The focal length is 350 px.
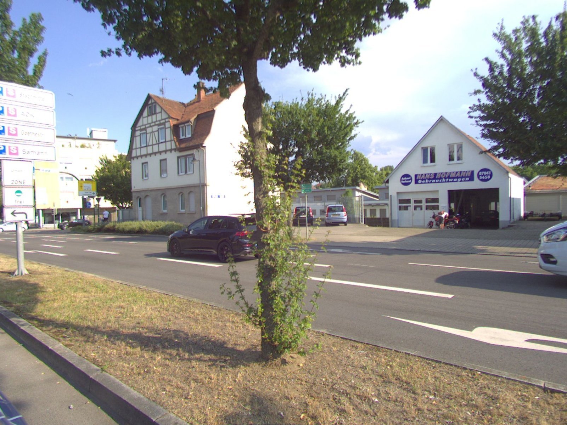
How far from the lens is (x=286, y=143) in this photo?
2044 centimetres

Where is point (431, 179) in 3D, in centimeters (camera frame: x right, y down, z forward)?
(1102, -240, 2700)

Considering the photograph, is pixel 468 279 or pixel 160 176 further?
pixel 160 176

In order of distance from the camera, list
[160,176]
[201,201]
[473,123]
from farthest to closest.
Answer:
[160,176]
[201,201]
[473,123]

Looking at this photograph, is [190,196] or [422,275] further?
[190,196]

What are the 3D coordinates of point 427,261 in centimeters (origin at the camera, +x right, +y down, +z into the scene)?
(415, 139, 1041)

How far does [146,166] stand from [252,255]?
2585 cm

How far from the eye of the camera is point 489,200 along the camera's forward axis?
34.3 metres

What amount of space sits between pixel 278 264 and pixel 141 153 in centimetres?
2643

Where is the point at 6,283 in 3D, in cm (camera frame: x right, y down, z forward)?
(-575, 144, 707)

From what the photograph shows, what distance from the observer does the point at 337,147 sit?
676 inches

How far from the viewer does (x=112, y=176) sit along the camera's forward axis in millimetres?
39106

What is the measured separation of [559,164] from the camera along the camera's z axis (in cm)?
1269

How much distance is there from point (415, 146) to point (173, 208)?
20011mm

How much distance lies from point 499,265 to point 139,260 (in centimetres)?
1064

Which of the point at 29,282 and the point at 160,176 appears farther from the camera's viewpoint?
the point at 160,176

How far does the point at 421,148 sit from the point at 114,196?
1259 inches

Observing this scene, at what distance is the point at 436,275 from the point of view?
815 centimetres

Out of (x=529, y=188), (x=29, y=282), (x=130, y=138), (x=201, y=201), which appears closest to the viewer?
(x=29, y=282)

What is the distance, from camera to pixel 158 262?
11.1 meters

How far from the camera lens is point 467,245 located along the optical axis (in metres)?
14.1

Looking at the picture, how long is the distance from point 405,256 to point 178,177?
22.0 metres

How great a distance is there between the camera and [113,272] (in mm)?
9224
